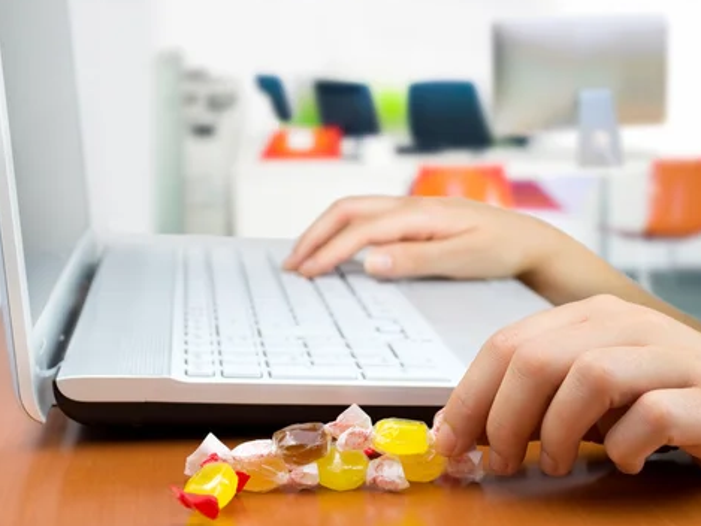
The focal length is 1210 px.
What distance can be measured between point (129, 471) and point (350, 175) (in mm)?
3411

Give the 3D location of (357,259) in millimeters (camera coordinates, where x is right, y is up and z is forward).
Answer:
(6, 3, 1017)

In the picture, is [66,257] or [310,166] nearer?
[66,257]

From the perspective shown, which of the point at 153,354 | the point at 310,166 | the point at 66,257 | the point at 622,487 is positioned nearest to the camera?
the point at 622,487

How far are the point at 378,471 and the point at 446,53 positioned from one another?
407 cm

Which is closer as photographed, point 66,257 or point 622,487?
point 622,487

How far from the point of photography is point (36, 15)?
2.69ft

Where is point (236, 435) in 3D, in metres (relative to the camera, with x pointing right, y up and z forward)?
(-0.05, -0.08, 0.58)

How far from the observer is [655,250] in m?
4.56

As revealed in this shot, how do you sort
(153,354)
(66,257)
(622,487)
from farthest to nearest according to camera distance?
(66,257) → (153,354) → (622,487)

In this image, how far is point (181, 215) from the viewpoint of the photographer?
434cm

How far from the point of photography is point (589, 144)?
13.2 ft

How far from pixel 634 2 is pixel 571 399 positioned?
432cm

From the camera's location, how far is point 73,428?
602 mm

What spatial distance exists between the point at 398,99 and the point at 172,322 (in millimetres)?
3872

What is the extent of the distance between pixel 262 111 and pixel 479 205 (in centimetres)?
356

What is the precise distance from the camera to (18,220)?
56 centimetres

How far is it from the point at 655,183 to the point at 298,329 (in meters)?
3.81

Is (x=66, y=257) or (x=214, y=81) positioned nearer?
(x=66, y=257)

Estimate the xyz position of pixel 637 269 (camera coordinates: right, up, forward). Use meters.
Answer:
(1.07, -0.02, 4.49)

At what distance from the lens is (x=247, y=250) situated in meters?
1.07

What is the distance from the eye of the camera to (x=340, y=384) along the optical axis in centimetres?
56

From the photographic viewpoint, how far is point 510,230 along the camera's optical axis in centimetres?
97
